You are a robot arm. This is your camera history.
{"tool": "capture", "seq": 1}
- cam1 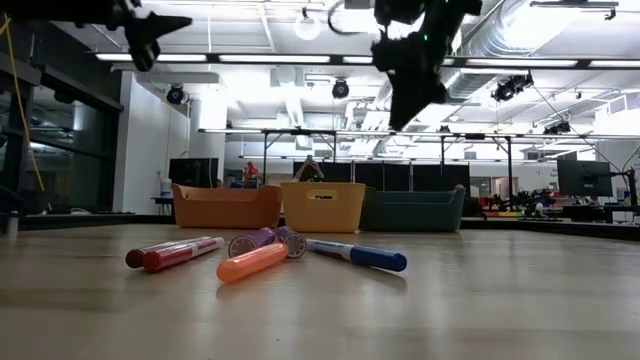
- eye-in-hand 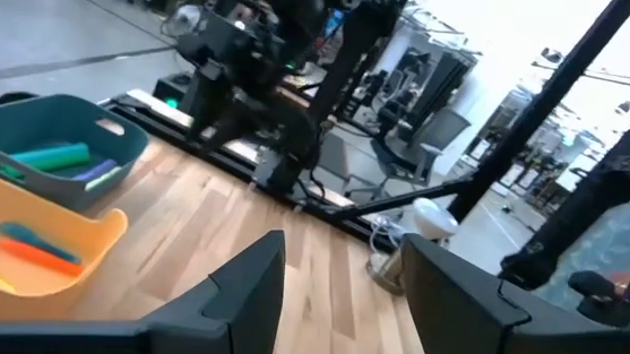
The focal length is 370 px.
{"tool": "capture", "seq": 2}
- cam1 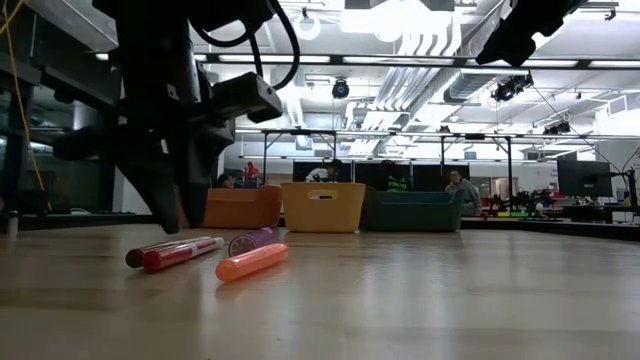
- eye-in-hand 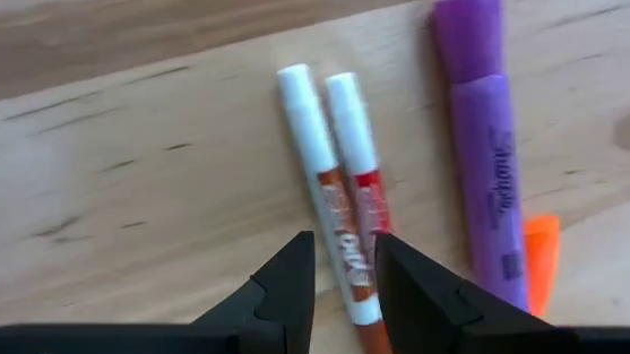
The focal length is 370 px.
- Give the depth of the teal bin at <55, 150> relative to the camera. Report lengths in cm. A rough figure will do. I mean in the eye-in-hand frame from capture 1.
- about 51 centimeters
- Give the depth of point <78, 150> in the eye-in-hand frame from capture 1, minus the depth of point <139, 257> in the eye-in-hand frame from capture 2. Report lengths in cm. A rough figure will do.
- 43 centimeters
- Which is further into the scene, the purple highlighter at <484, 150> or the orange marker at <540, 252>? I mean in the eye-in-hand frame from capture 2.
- the orange marker
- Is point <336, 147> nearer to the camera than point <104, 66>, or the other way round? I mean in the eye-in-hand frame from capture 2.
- point <104, 66>
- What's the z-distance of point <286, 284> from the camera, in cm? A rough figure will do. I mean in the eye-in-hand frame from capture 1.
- about 56 centimeters
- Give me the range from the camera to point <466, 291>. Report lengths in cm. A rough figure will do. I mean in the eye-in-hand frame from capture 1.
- about 7 centimeters
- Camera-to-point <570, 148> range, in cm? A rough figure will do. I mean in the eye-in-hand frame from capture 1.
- about 447 centimeters
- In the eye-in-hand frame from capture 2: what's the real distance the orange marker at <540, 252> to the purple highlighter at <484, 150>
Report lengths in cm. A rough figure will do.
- about 6 centimeters
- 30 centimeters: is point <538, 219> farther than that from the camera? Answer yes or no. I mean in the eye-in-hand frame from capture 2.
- no
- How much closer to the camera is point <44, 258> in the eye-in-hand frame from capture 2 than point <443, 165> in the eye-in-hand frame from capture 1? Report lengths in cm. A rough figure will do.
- 440 centimeters
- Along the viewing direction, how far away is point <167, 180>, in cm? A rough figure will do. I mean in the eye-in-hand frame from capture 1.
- about 64 centimeters
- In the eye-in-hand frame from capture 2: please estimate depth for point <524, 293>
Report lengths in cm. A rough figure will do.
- about 14 centimeters
